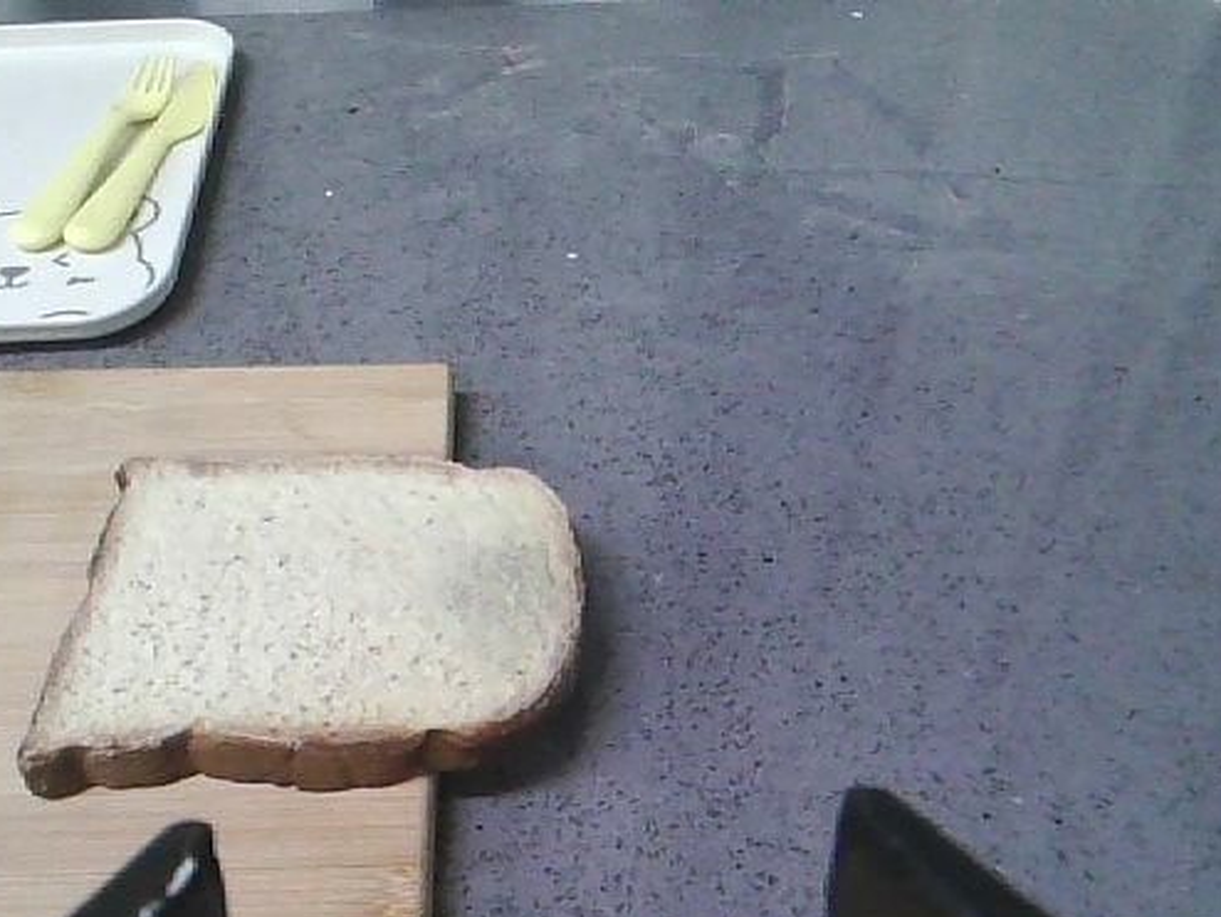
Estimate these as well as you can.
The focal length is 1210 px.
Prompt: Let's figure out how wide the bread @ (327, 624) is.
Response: 0.138 meters

